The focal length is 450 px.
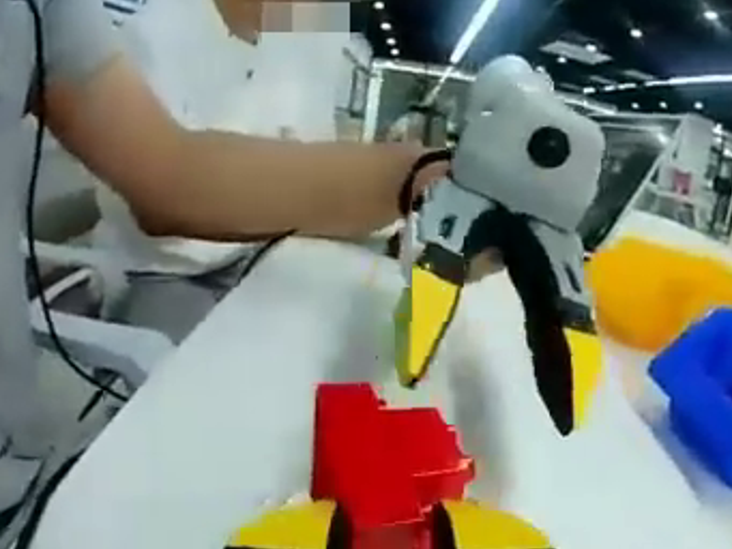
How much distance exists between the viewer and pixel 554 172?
0.707 ft

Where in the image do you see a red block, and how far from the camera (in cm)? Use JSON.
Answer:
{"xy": [383, 481], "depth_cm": 10.7}

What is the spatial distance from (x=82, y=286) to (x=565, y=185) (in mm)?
646

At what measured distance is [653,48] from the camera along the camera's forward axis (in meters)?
3.80

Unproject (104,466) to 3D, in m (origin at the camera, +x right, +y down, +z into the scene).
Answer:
(-0.122, 0.087, 0.170)

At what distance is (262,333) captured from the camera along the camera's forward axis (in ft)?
1.02

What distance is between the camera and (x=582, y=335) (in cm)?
17.7

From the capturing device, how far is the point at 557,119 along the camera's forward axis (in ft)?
0.66

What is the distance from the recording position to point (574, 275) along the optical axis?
0.21m

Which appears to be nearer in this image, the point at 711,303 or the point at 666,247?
the point at 711,303

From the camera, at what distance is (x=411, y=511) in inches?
3.88

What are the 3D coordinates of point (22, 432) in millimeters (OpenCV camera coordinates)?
(-248, 109, 241)

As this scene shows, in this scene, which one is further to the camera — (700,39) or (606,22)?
(606,22)

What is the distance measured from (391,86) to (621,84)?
3.11 m

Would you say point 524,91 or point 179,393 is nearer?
point 524,91

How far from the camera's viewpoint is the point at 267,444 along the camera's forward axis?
205 mm

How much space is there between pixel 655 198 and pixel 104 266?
5900mm

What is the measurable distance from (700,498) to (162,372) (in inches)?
12.59
